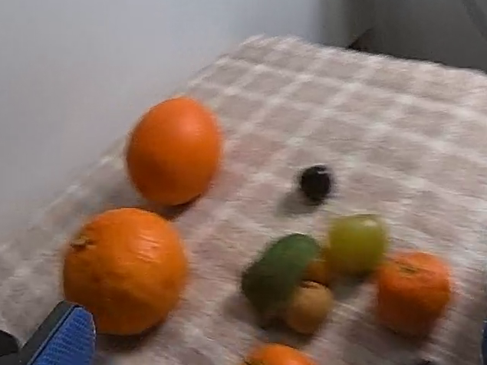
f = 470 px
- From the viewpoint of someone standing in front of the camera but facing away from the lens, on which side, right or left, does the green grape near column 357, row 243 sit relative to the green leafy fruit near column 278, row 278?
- right
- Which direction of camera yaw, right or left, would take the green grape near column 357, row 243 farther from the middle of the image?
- left
